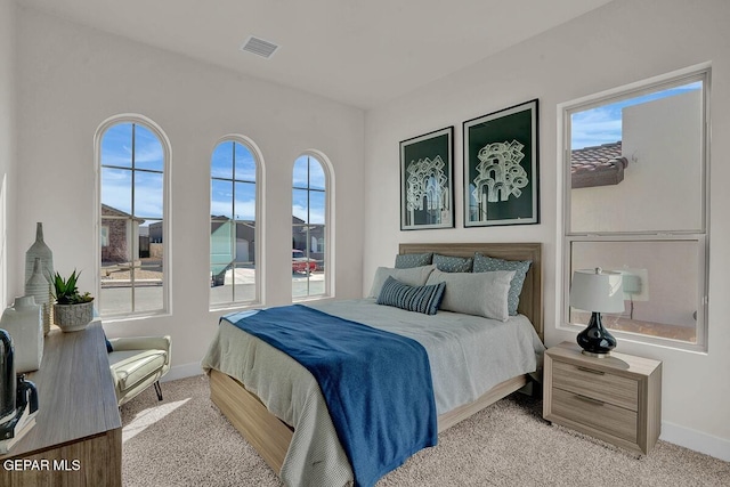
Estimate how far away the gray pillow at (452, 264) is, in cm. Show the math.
Edges: (432, 261), (472, 266)
Real size ≈ 38.5 cm
Size in the image = sqrt((472 - 432)^2 + (266 - 261)^2) = 40 px
Focal length ≈ 360 px
Depth = focal length * real size / size in the image = 360 * 38.5 / 40 = 346.5 cm
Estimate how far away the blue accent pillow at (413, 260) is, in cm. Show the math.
Edges: (394, 261), (432, 260)
Real size ≈ 39.4 cm
Size in the image = sqrt((432 - 394)^2 + (261 - 260)^2) = 38 px
Depth = focal length * real size / size in the image = 360 * 39.4 / 38 = 373.3 cm
